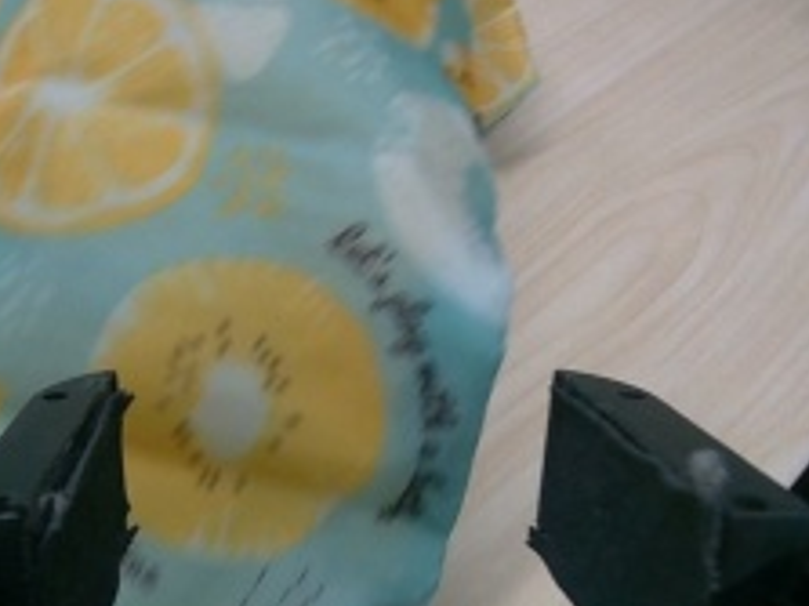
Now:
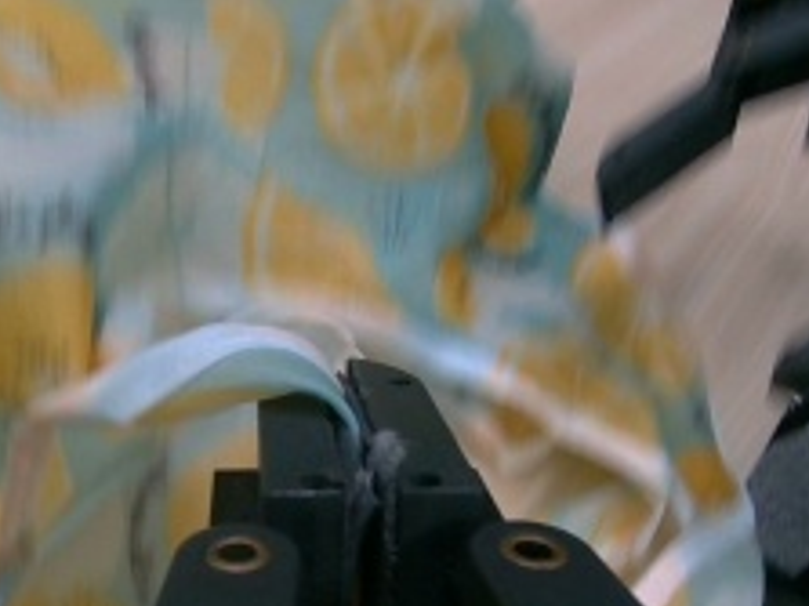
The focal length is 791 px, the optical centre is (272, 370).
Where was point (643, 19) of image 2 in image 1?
out of view
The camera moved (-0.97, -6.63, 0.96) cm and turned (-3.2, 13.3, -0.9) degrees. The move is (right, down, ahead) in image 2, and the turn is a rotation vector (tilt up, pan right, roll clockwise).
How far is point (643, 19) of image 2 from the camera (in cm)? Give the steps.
Same point in image 1: out of view, so can't triangulate
Depth by eye: about 40.2 cm
